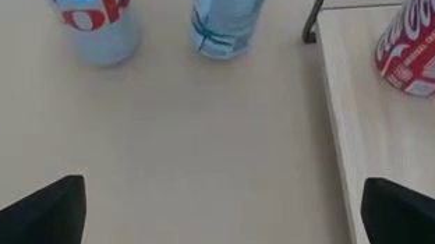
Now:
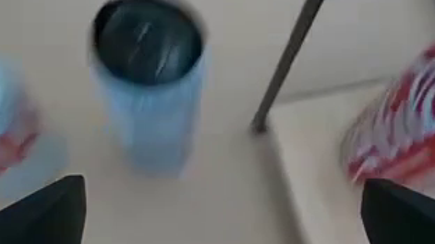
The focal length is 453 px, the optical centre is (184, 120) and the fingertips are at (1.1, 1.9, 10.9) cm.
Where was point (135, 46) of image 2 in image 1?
out of view
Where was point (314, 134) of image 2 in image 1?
[353, 36]
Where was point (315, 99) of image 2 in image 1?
[359, 8]
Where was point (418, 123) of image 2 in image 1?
out of view
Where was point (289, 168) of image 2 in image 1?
[328, 69]
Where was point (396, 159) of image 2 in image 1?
[419, 38]
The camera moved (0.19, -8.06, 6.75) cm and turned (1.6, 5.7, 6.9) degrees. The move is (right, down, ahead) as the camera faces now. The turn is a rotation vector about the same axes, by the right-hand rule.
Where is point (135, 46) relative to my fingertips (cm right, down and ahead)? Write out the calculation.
In image 1: out of view, so can't triangulate
Depth by eye ~ 20.5 cm
Right of the camera = (x - centre x) * depth / focal length = (135 - 184) * 20.5 / 453 = -2.2 cm
Down from the camera = (y - centre y) * depth / focal length = (46 - 120) * 20.5 / 453 = -3.3 cm
From the fingertips = (right, down, depth) - fingertips = (-2.2, -3.3, 20.5) - (1.1, 1.9, 10.9) = (-3.3, -5.2, 9.6) cm
Between the fingers? no
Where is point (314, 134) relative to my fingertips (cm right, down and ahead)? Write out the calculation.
In image 1: (353, 36)
Lens distortion: small
With the camera's turn undone = (353, 36) rotated by (-1.6, -5.7, -6.9) degrees = (293, 35)
Parallax in y = 35 - 134 = -99 px
Pixels from centre = 35 - 120 = -85 px
Depth = (focal length * move down - pixels from centre * move ahead) / parallax = (453 * (-8.06) - (-85) * 6.75) / (-99) = (-3651.18 - (-573.75)) / (-99) = -3077.43 / (-99) = 31.1 cm
Right of the camera = (x - centre x) * depth / focal length = (314 - 184) * 31.1 / 453 = 8.9 cm
Down from the camera = (y - centre y) * depth / focal length = (134 - 120) * 31.1 / 453 = 1.0 cm
From the fingertips = (right, down, depth) - fingertips = (8.9, 1.0, 31.1) - (1.1, 1.9, 10.9) = (7.8, -0.9, 20.2) cm
Between the fingers? no
